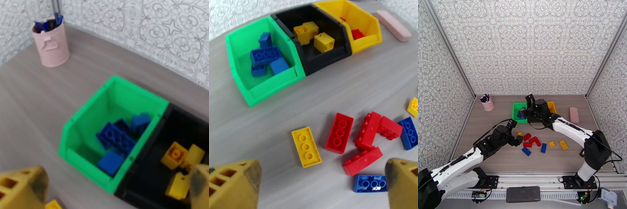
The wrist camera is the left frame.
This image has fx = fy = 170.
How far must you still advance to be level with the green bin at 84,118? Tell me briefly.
18.5 centimetres forward.

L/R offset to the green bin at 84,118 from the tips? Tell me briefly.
Should be 6.4 centimetres to the left.

